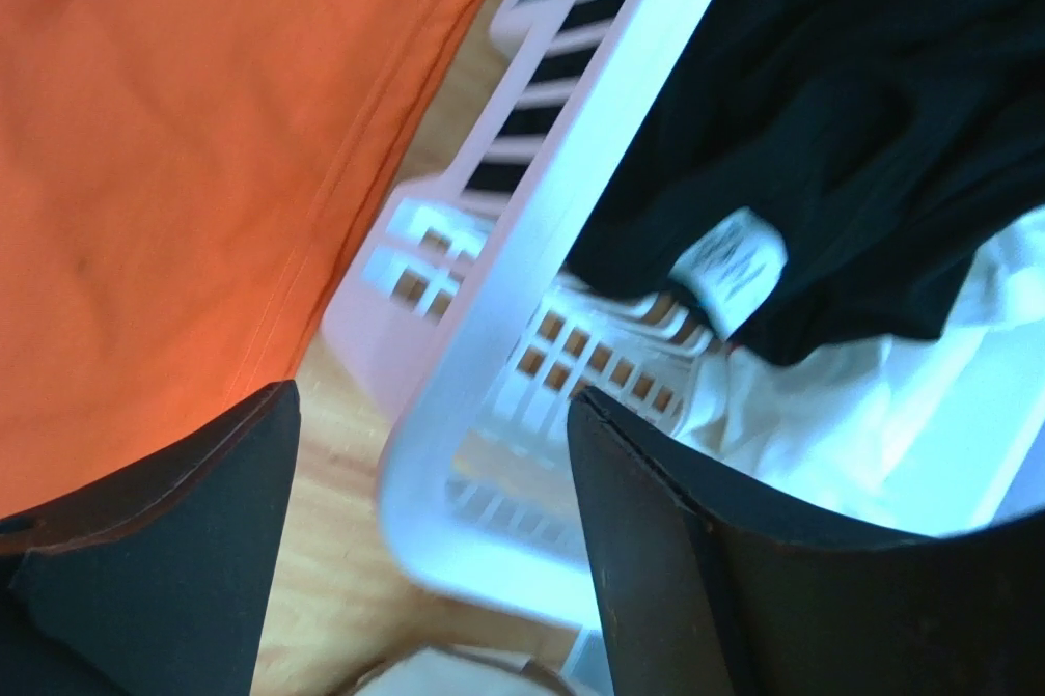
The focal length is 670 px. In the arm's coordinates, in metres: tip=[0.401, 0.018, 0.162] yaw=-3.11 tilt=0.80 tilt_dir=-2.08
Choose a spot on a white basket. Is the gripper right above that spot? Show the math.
White basket: at (471, 336)
Going straight down, the gripper lands at: (430, 397)
Offset right in the image ≈ 0.009 m
Offset up in the image ≈ 0.014 m
Image right, in the arm's axes = (cos(yaw), sin(yaw)) = (cos(-3.11), sin(-3.11)) = (-1.000, -0.032)
Image up, in the arm's axes = (-sin(yaw), cos(yaw)) = (0.032, -1.000)
Move = offset right × image right + offset up × image up = 0.009 × (-1.000, -0.032) + 0.014 × (0.032, -1.000) = (-0.009, -0.014) m
Target = tip + move = (0.401, 0.018) + (-0.009, -0.014) = (0.392, 0.004) m
Distance to move = √((-0.009)² + (-0.014)²) = 0.017 m
Lined up (within 0.02 m)? 0.017 < 0.02, so yes
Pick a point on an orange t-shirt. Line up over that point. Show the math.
Orange t-shirt: at (93, 127)
Going straight down, the gripper lands at: (430, 397)
Offset right in the image ≈ -0.059 m
Offset up in the image ≈ 0.067 m
Image right, in the arm's axes = (cos(yaw), sin(yaw)) = (cos(-3.11), sin(-3.11)) = (-1.000, -0.032)
Image up, in the arm's axes = (-sin(yaw), cos(yaw)) = (0.032, -1.000)
Move = offset right × image right + offset up × image up = -0.059 × (-1.000, -0.032) + 0.067 × (0.032, -1.000) = (0.061, -0.065) m
Target = tip + move = (0.401, 0.018) + (0.061, -0.065) = (0.462, -0.047) m
Distance to move = √(0.061² + (-0.065)²) = 0.089 m
Lined up to begin with (within 0.02 m)? 0.089 ≥ 0.02, so no
